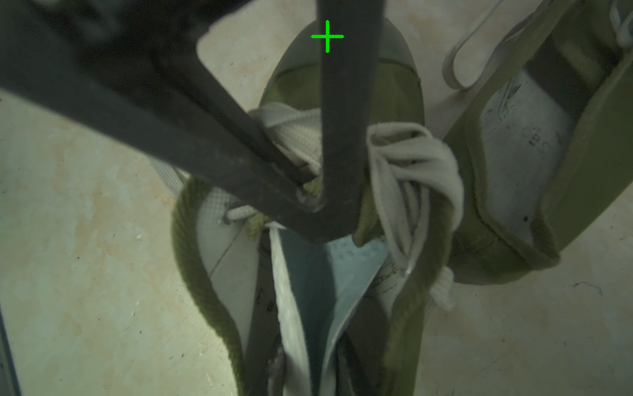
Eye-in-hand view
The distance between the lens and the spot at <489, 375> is 13.3 centimetres.
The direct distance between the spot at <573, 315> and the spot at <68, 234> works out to 35.3 centimetres.
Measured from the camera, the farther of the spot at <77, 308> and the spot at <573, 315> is the spot at <77, 308>.
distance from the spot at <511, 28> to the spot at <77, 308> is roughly 38.6 centimetres
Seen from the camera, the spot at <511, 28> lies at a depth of 17.9 centimetres.
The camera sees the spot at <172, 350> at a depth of 14.8 centimetres.
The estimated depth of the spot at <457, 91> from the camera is 17.1 centimetres.
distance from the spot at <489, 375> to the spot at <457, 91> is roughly 18.2 centimetres
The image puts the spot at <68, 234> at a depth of 17.0 centimetres.
